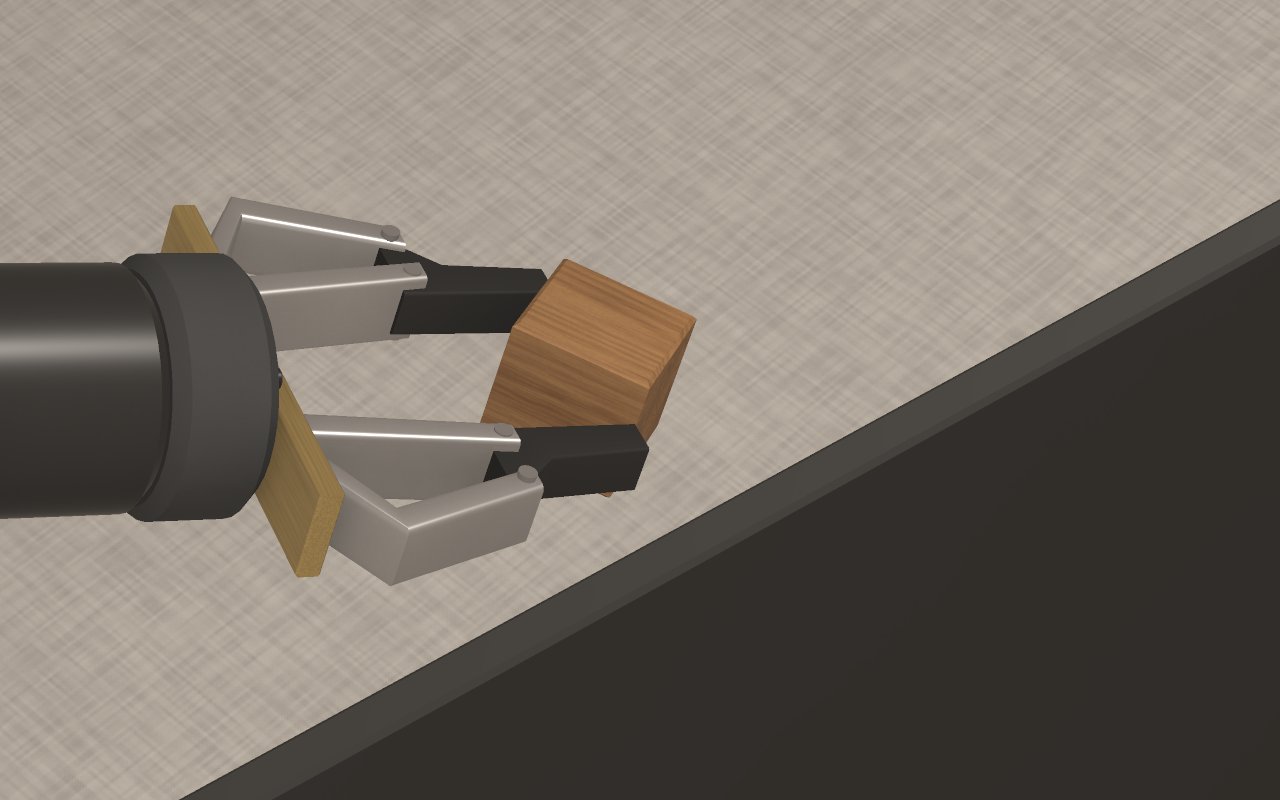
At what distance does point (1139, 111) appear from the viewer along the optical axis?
4.666 feet

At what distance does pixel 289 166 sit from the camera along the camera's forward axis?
139.7 cm

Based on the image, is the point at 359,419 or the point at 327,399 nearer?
the point at 359,419

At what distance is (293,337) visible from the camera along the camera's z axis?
967 millimetres

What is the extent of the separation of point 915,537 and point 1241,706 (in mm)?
150

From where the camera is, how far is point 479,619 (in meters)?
1.273

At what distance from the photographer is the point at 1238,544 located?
0.771 metres

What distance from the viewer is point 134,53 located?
143.1 centimetres

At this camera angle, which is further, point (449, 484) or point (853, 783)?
point (449, 484)

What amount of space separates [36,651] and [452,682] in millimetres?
642

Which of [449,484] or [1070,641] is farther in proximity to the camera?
[449,484]

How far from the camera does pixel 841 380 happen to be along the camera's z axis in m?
1.339

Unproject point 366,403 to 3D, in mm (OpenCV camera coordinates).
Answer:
(-88, 1, 1329)

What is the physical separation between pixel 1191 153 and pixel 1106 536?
0.690 meters

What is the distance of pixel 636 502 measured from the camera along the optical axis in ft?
4.279

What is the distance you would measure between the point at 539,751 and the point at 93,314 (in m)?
0.265

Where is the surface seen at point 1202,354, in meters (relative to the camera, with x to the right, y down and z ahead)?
(0.097, -0.008, 0.713)

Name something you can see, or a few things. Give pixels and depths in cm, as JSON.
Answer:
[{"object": "cube", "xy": [589, 356], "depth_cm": 95.6}]
